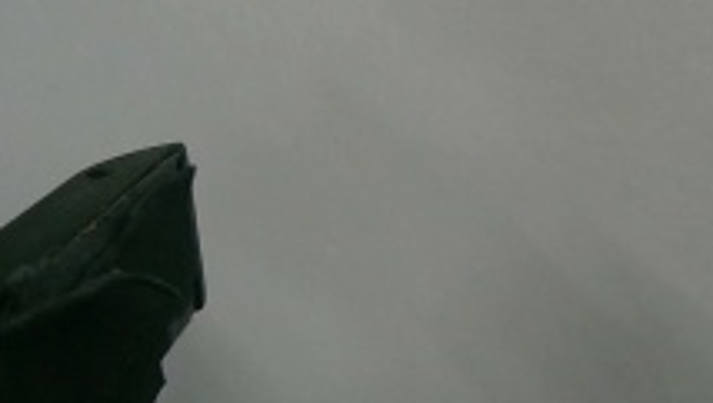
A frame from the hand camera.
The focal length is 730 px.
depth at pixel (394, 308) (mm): 145
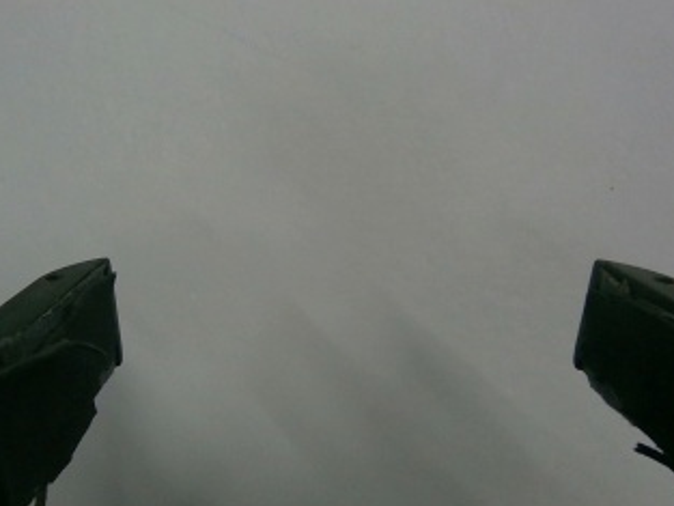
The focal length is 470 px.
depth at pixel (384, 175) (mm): 157
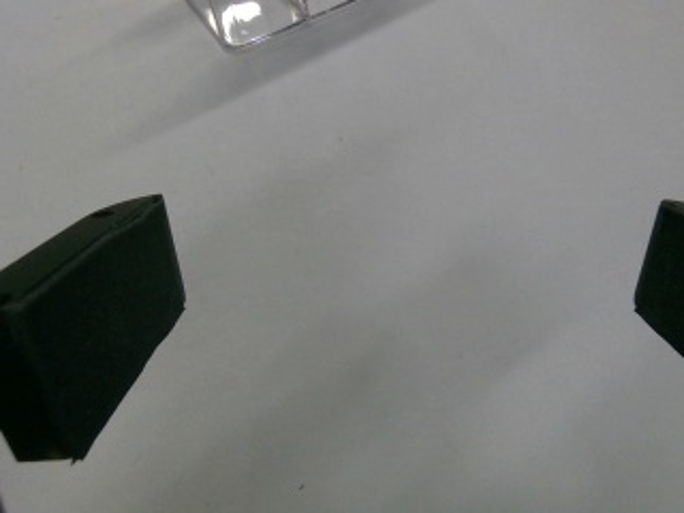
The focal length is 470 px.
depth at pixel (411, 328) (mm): 161
